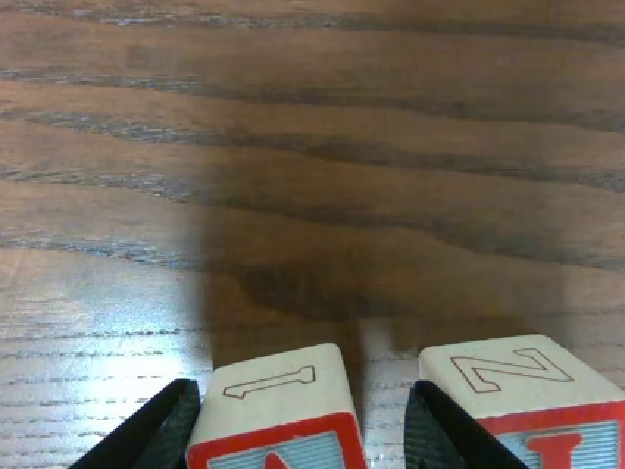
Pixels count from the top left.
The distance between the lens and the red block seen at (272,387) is 9 cm.
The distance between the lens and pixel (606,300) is 11 cm.
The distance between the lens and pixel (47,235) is 10 cm.
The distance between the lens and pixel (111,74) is 10 cm.
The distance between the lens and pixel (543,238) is 11 cm.
